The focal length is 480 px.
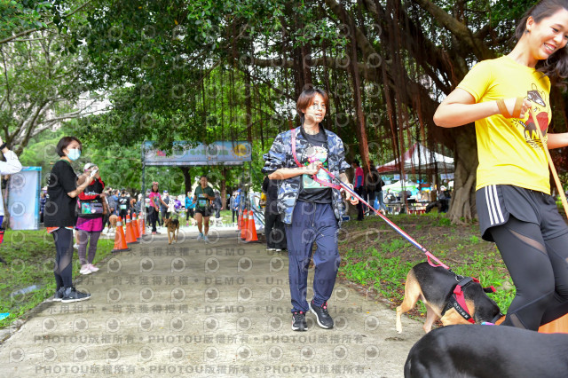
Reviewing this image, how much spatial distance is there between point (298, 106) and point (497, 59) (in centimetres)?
194

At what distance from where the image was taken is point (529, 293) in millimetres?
1909

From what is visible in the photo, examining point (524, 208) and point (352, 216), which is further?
point (352, 216)

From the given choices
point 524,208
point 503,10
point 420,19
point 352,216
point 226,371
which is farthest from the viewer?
point 352,216

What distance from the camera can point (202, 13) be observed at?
6.17 meters

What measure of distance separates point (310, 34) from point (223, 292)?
424cm

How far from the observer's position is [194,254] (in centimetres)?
938

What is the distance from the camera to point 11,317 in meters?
4.40

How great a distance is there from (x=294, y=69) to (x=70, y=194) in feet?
17.3

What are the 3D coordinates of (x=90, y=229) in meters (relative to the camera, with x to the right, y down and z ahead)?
(-2.78, 0.58, 6.90)

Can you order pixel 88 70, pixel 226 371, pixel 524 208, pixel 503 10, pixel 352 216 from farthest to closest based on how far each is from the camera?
1. pixel 352 216
2. pixel 88 70
3. pixel 503 10
4. pixel 226 371
5. pixel 524 208

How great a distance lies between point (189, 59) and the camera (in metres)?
10.1

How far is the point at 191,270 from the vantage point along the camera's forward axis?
7121 millimetres

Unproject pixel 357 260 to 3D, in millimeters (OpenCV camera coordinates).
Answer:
(1140, 1112, 7480)

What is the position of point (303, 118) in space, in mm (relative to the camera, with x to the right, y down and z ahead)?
(160, -592, 4035)

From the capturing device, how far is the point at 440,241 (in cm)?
752

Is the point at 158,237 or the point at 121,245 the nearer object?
the point at 121,245

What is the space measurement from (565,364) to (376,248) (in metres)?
6.72

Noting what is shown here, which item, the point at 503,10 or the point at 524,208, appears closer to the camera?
the point at 524,208

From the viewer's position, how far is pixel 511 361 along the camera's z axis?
1484mm

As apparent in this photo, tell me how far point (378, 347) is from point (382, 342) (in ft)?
0.33

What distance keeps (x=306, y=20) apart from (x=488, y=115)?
21.6 feet

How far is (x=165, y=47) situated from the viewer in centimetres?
795
